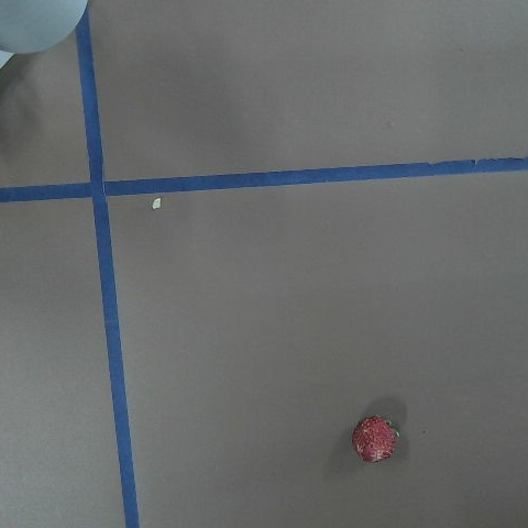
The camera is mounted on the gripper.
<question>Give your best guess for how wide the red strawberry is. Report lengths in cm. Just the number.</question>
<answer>3.1</answer>
